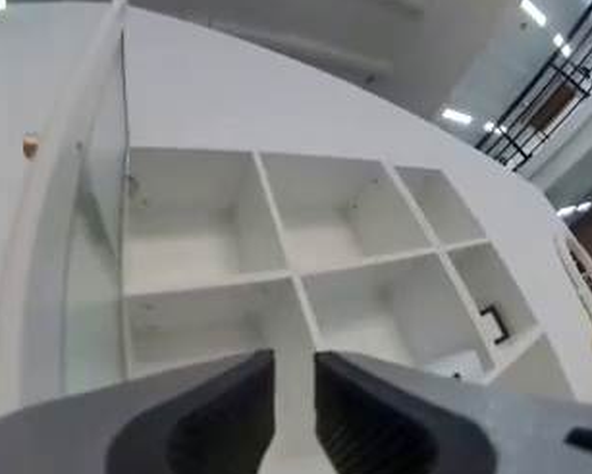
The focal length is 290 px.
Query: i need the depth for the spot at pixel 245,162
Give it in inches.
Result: 26.2 in
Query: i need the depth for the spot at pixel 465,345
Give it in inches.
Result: 24.2 in
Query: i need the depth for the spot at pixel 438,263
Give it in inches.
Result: 26.6 in
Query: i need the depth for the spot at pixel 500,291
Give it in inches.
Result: 30.7 in
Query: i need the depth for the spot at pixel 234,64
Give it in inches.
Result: 54.5 in
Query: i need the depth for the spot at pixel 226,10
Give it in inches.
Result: 143.6 in
